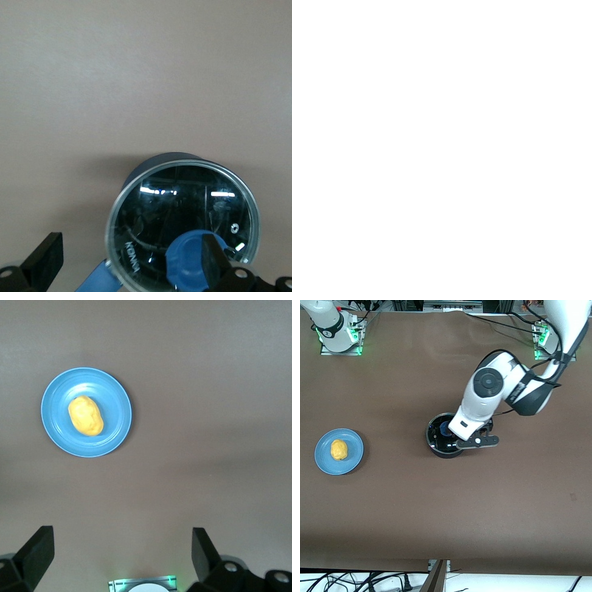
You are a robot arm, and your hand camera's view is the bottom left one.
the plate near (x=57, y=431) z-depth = 536 mm.
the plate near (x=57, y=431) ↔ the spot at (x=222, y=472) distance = 412 mm.
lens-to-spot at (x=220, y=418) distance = 559 mm.
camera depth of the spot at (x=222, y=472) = 595 mm.
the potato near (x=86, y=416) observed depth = 493 mm.
